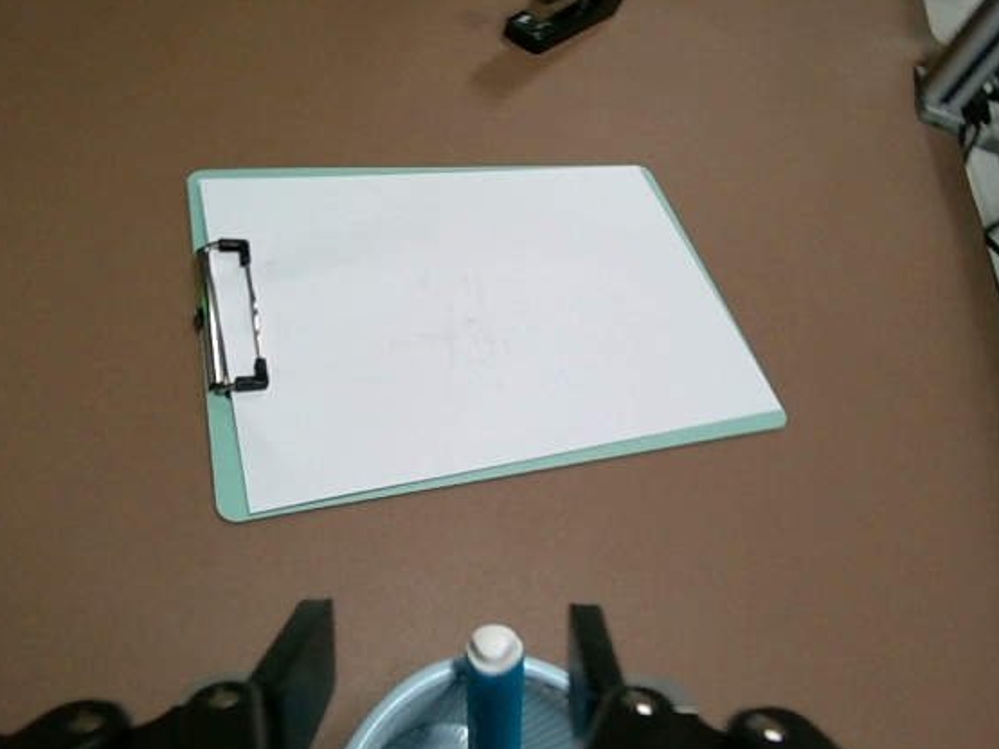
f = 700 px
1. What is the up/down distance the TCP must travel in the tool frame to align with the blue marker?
Down 0.9 centimeters.
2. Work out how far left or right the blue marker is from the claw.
Right 0.9 centimeters.
